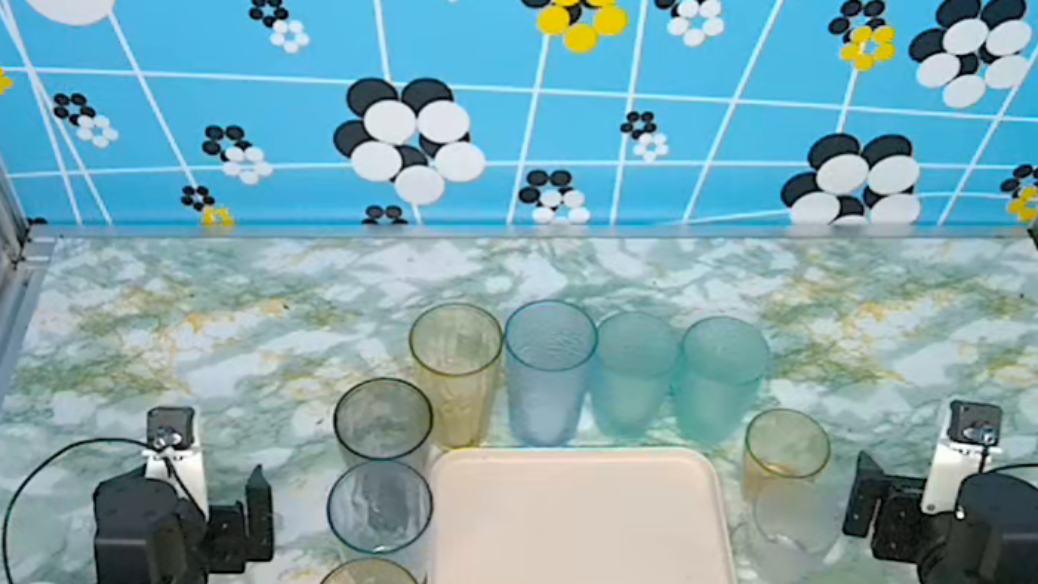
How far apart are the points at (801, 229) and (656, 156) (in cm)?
20.7
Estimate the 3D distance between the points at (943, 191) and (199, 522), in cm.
88.7
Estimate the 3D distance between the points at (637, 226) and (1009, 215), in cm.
42.6
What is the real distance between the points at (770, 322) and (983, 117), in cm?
31.3
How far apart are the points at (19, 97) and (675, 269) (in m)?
0.720
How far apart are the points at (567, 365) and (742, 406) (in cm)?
17.8
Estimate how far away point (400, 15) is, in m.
1.066
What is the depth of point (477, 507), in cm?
100.7
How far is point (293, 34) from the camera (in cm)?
108.3
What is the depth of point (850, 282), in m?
1.187
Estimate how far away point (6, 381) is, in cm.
111.4
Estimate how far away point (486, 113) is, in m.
1.159
